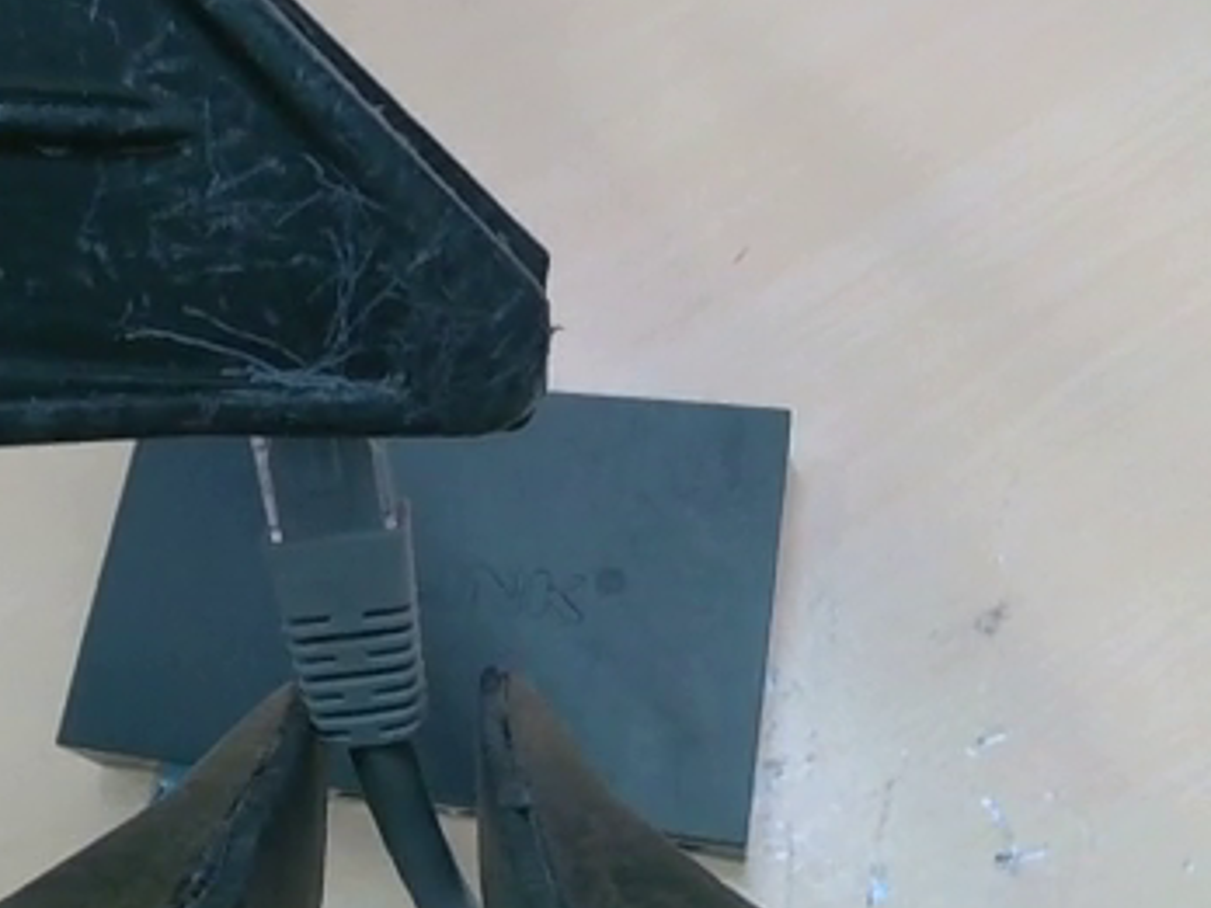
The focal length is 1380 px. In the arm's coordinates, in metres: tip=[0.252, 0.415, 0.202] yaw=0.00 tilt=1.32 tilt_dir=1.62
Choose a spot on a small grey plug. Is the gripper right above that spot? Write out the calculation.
Small grey plug: at (342, 575)
Spot straight below the gripper: (400, 709)
Gap right in the image ≈ 0.001 m
Gap up in the image ≈ 0.004 m
Image right, in the arm's axes = (cos(yaw), sin(yaw)) = (cos(0.00), sin(0.00)) = (1.000, 0.000)
Image up, in the arm's axes = (-sin(yaw), cos(yaw)) = (0.000, 1.000)
Move = gap right × image right + gap up × image up = 0.001 × (1.000, 0.000) + 0.004 × (0.000, 1.000) = (0.001, 0.004) m
Target = tip + move = (0.252, 0.415) + (0.001, 0.004) = (0.253, 0.419) m
Distance to move = √(0.001² + 0.004²) = 0.004 m
Lined up (within 0.02 m)? 0.004 < 0.02, so yes
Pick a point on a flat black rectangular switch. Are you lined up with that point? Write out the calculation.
Flat black rectangular switch: at (600, 558)
Spot straight below the gripper: (400, 709)
Gap right in the image ≈ 0.012 m
Gap up in the image ≈ 0.080 m
Image right, in the arm's axes = (cos(yaw), sin(yaw)) = (cos(0.00), sin(0.00)) = (1.000, 0.000)
Image up, in the arm's axes = (-sin(yaw), cos(yaw)) = (0.000, 1.000)
Move = gap right × image right + gap up × image up = 0.012 × (1.000, 0.000) + 0.080 × (0.000, 1.000) = (0.012, 0.080) m
Target = tip + move = (0.252, 0.415) + (0.012, 0.080) = (0.264, 0.495) m
Distance to move = √(0.012² + 0.080²) = 0.081 m
Lined up (within 0.02 m)? 0.081 ≥ 0.02, so no
